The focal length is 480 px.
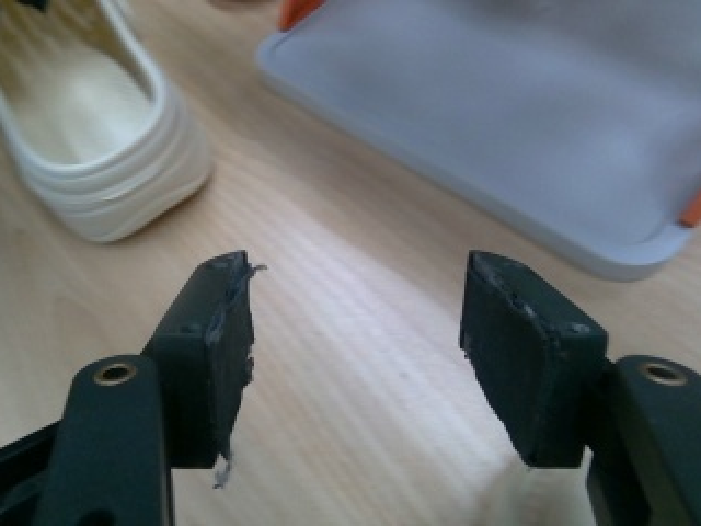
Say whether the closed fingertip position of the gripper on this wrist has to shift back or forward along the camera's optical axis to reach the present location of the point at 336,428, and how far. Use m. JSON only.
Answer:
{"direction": "forward", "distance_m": 0.067}

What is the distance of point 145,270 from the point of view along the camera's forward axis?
224 millimetres

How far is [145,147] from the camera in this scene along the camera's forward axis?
0.21 metres

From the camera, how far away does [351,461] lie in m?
0.17

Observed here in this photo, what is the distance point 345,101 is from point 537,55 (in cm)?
10.3

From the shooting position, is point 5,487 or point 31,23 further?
point 31,23

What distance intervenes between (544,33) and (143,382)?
277 mm

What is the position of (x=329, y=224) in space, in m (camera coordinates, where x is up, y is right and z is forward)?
(0.018, -0.010, 0.226)

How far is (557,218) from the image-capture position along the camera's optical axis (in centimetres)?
20.3

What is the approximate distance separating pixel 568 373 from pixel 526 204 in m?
0.15

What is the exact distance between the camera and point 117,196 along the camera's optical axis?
8.21 inches

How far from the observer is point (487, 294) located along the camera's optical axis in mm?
92

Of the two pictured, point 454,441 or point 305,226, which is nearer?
point 454,441

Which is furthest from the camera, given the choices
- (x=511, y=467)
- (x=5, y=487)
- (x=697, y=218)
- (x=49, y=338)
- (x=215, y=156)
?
(x=215, y=156)

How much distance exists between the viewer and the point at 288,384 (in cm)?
19.0

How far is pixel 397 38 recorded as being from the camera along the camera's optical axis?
0.907ft

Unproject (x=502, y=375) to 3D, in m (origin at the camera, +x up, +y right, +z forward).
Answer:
(-0.020, 0.027, 0.088)

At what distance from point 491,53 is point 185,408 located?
0.829 ft

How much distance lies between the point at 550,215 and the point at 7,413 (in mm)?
247

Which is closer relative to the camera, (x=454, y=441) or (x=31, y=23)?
(x=454, y=441)

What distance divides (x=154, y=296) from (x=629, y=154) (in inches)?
8.75

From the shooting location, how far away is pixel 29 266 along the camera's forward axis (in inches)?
9.18

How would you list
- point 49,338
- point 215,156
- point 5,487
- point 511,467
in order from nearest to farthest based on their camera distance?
point 5,487 < point 511,467 < point 49,338 < point 215,156

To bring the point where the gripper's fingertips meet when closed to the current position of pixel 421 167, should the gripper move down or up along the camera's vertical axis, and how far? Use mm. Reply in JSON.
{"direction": "up", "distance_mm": 53}

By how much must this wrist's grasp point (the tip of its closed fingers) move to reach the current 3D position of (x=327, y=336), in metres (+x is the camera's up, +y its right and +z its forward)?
(-0.024, -0.011, 0.086)

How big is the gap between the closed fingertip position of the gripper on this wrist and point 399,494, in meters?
0.09

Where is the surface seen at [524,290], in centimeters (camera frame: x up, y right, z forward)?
(-0.5, 3.0, 8.6)
